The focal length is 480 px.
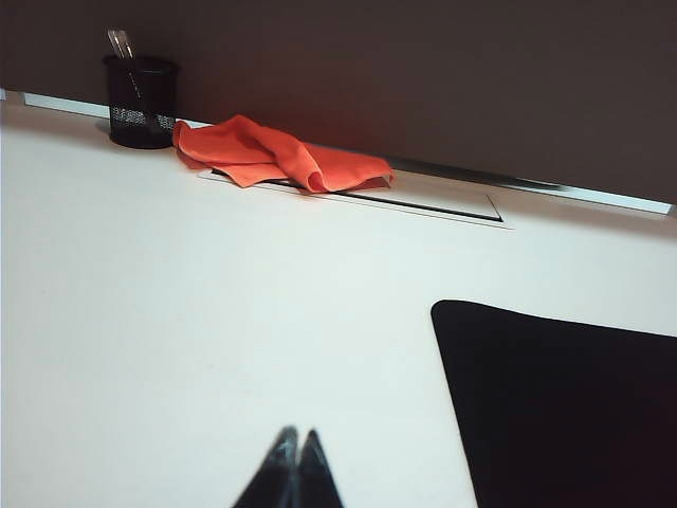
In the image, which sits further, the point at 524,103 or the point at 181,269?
the point at 524,103

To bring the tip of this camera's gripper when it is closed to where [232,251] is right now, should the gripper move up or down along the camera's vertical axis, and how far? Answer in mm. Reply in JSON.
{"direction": "up", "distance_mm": 42}

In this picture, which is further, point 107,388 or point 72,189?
point 72,189

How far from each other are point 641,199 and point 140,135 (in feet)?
2.485

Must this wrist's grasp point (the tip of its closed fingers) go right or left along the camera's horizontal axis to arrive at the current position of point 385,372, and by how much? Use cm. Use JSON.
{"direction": "right", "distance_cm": 3.7}

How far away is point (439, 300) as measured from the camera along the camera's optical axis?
43.8 centimetres

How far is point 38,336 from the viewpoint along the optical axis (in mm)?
319

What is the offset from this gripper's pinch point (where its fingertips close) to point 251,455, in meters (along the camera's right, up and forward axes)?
(-0.044, -0.074, 0.173)

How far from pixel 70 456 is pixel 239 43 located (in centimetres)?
54.7

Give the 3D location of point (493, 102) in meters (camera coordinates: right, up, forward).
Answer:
(0.202, 0.212, 0.667)

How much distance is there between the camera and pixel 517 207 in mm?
682

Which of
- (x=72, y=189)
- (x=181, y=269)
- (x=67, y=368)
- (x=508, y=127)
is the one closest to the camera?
(x=67, y=368)

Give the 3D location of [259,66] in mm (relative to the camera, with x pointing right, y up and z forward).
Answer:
(-119, 257, 656)

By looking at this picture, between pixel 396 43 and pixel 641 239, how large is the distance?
0.420 m

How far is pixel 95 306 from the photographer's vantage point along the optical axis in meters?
0.354

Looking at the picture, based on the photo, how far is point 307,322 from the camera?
37.9 centimetres

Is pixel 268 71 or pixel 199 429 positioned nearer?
pixel 199 429

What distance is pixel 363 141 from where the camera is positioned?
2.328 feet

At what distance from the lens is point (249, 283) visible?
0.412m

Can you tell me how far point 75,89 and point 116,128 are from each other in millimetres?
124

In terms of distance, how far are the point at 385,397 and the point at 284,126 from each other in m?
0.489

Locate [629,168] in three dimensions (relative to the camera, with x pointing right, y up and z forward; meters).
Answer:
(0.416, 0.128, 0.712)

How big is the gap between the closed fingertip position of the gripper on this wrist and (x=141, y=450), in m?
0.205

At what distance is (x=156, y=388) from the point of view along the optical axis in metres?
0.298

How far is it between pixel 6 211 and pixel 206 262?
198 millimetres

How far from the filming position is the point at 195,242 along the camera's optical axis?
0.456 metres

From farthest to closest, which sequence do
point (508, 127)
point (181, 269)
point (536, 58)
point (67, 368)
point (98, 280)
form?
1. point (508, 127)
2. point (536, 58)
3. point (181, 269)
4. point (98, 280)
5. point (67, 368)
